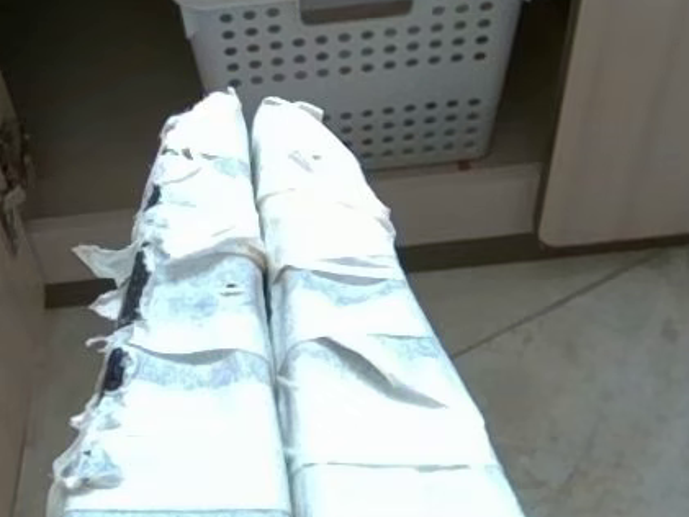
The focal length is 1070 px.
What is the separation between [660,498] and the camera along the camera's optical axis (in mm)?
810

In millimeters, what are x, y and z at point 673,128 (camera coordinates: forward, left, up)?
(791, -226, 93)

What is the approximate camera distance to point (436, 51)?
2.622 feet

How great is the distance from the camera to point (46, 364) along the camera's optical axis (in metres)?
0.866

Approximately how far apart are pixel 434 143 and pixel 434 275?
0.391 feet

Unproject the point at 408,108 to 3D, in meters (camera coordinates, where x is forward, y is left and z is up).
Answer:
(0.845, -0.046, 0.118)

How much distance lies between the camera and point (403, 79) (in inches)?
32.18

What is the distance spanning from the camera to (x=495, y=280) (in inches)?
36.36

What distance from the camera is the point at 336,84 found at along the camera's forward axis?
81.4 centimetres

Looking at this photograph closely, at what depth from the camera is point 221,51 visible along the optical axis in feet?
2.526

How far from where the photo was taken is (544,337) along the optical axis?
891 mm

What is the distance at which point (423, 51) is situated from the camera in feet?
2.616

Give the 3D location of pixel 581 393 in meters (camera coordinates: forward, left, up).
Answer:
(0.861, -0.176, -0.101)
